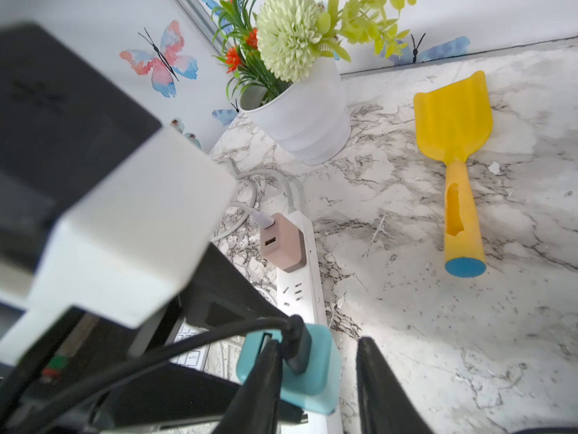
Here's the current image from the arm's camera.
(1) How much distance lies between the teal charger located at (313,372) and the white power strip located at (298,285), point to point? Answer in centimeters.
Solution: around 14.3 centimeters
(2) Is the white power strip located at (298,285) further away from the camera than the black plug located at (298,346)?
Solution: yes
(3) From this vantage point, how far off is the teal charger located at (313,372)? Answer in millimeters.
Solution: around 99 millimeters
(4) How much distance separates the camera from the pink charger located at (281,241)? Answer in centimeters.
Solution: around 22.3 centimeters
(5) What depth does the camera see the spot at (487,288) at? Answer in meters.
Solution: around 0.166 meters
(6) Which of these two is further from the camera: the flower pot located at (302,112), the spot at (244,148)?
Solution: the spot at (244,148)
